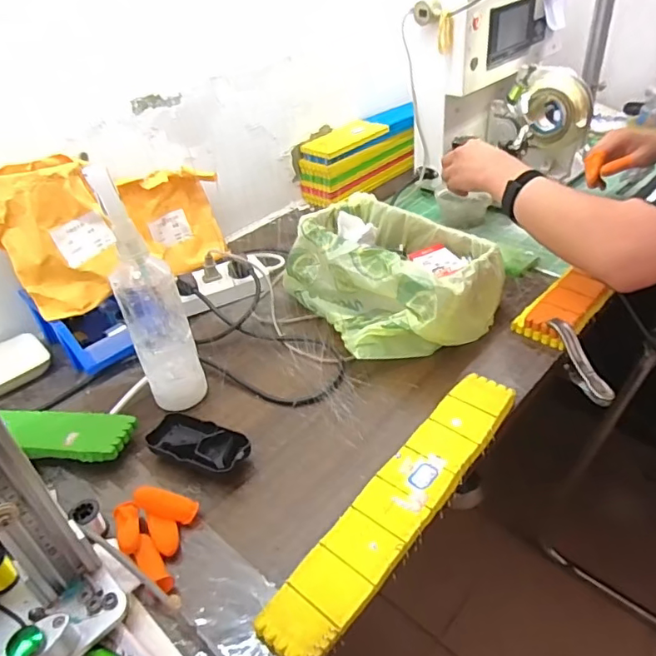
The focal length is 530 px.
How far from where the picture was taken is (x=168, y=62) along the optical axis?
760 mm

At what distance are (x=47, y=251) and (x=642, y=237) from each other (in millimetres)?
675

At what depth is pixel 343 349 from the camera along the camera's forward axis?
0.661m

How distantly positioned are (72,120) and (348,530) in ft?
2.040

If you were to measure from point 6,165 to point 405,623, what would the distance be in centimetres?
103.9

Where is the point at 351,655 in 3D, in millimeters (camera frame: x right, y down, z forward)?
(45, 616, 988)

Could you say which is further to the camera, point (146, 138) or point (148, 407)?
point (146, 138)

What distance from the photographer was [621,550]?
1040 millimetres

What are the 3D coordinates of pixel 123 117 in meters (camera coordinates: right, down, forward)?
(-0.289, -0.297, 0.743)

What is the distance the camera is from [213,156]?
2.823 feet

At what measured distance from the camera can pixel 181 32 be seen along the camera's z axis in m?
0.759

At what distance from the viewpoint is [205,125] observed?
0.829m

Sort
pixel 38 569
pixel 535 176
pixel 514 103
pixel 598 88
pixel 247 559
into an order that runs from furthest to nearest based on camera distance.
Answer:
pixel 598 88 > pixel 514 103 > pixel 535 176 > pixel 247 559 > pixel 38 569

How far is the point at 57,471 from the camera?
564 mm

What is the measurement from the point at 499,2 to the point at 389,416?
0.694 meters

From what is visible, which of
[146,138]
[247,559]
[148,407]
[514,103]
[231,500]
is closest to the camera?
[247,559]

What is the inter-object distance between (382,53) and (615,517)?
3.421 ft

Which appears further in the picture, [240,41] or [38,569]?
[240,41]

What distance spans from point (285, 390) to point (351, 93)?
0.686 m

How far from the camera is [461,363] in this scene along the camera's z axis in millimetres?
641

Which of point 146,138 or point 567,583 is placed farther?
point 567,583

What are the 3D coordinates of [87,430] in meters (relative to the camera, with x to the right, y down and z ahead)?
(-0.258, 0.111, 0.565)

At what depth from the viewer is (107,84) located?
71.5cm
